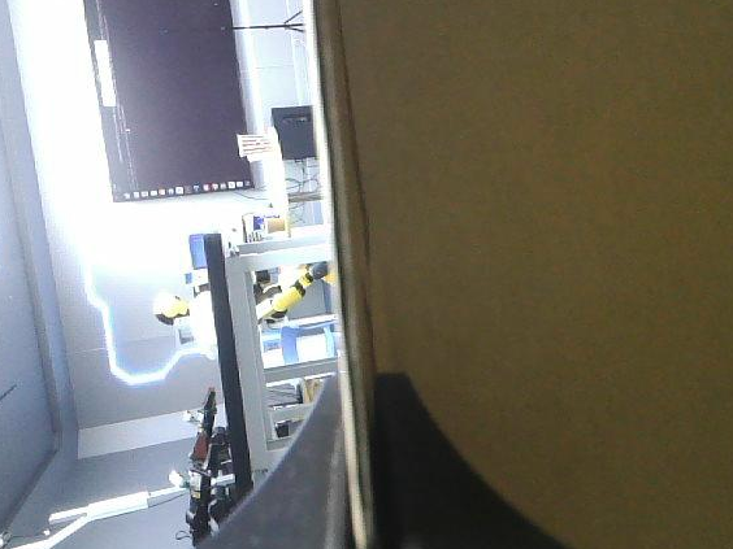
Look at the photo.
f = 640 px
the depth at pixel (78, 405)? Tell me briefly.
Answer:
Measured from the camera, pixel (78, 405) is 5.25 meters away.
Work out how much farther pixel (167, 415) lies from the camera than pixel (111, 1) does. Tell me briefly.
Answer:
Taking pixel (111, 1) as the reference, pixel (167, 415) is farther away by 0.75 meters.
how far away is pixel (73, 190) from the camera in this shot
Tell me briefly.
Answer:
Pixel (73, 190) lies at roughly 4.92 meters from the camera.
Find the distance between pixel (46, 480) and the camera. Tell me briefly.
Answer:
In this image, the depth of pixel (46, 480) is roughly 4.99 meters.
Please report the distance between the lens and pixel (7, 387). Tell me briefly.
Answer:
The distance from the camera to pixel (7, 387) is 4.56 meters.
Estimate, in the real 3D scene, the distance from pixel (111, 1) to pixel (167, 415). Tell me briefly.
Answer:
Pixel (111, 1) and pixel (167, 415) are 3.29 meters apart.
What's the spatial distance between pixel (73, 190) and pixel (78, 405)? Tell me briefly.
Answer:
As the crow flies, pixel (73, 190) to pixel (78, 405) is 1.74 meters.
